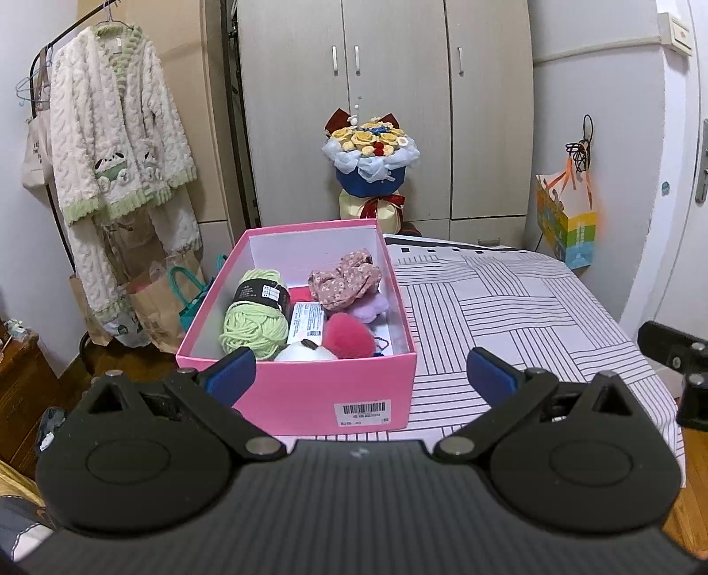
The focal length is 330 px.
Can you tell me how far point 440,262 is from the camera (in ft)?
1.988

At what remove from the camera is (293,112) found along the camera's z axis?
3.319ft

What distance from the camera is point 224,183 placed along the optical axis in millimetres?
1229

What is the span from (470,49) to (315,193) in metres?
0.782

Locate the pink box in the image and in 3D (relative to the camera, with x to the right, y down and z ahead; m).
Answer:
[309, 398], at (-0.041, 0.107, 0.266)

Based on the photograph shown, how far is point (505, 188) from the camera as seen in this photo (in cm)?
118.6

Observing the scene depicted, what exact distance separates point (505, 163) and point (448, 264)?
782mm

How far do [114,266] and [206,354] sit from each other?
1.380 meters

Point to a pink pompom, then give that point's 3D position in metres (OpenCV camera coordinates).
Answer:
(350, 335), at (-0.008, 0.069, 0.359)

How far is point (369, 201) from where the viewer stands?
3.170 feet

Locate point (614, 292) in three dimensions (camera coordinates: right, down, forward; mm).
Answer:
(719, 55, 718)

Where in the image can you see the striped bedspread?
[509, 310]

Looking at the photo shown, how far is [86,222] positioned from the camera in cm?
72.2

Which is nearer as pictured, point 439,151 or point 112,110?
point 112,110

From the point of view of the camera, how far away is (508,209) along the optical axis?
1.228m

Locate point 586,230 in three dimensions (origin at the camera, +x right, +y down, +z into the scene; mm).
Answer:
(652, -120, 770)

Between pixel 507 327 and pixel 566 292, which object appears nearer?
pixel 507 327

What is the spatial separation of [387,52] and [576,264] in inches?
36.05

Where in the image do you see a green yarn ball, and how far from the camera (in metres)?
(257, 323), 0.352 metres

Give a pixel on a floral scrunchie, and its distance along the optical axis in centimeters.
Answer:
(344, 283), 39.8 centimeters

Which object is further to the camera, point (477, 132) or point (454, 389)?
point (477, 132)

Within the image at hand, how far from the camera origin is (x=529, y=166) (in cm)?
114.4
